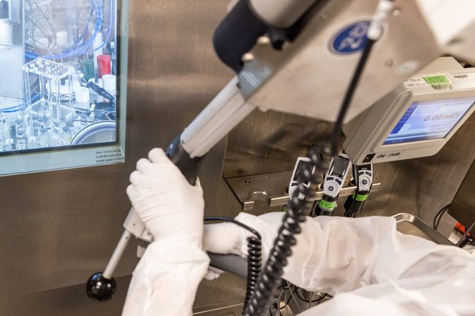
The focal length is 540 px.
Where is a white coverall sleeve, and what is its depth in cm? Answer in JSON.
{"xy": [349, 252], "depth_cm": 88.1}
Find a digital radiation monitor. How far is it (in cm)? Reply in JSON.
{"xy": [417, 114], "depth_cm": 97.5}
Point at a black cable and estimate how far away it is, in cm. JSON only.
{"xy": [305, 193], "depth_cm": 65.1}
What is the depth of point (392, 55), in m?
0.524
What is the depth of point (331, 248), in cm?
87.9
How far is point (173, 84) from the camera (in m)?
0.839
